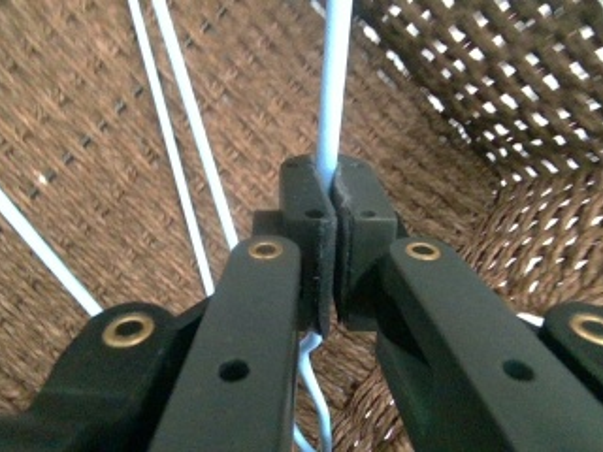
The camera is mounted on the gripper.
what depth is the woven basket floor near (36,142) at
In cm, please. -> about 18.8 centimetres
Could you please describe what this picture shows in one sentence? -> A black two-fingered gripper is holding a thin light blue rod or wire, with more thin pale blue lengths lying over a brown woven surface.
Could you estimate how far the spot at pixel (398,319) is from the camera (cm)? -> about 8.3 centimetres
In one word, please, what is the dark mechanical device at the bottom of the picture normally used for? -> Gripping
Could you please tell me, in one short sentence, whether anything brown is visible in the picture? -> Yes, something brown is visible.
